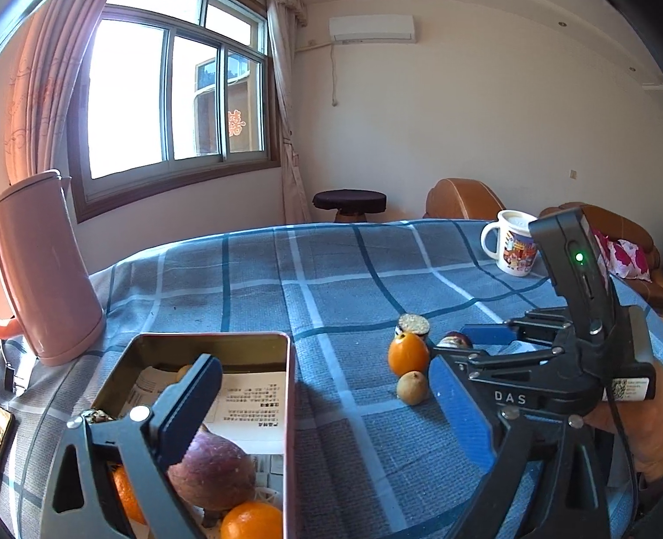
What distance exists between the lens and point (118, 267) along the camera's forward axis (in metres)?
0.329

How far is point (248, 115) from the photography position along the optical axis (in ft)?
6.142

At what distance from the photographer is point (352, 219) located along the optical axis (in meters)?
2.095

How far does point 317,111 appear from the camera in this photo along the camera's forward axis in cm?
222.0

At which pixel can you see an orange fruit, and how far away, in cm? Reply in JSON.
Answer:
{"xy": [408, 355], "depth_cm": 20.0}

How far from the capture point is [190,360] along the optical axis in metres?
0.204

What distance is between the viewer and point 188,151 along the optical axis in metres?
1.325

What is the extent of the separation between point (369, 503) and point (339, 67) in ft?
9.116

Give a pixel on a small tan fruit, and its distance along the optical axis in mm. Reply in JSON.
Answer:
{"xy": [412, 386], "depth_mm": 179}

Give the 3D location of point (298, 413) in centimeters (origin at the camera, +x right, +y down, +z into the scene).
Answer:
(-2.5, 10.9, 18.0)

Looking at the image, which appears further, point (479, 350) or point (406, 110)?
point (406, 110)

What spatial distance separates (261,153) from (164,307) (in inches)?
80.94

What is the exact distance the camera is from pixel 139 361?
0.607 feet

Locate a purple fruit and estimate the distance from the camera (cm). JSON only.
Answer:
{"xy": [214, 469], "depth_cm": 9.3}

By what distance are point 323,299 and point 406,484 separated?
0.754 ft

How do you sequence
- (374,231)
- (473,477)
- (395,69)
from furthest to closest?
(395,69)
(374,231)
(473,477)

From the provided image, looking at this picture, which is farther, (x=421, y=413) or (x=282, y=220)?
(x=282, y=220)

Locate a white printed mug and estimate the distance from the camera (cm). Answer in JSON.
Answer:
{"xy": [511, 245], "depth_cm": 37.5}

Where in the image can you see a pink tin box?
[290,402]

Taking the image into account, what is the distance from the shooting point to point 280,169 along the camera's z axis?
2.252 m

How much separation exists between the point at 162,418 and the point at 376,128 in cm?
253.6

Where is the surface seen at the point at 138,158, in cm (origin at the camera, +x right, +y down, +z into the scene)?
(-94.3, -56.7, 97.5)

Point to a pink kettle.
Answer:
(41, 268)
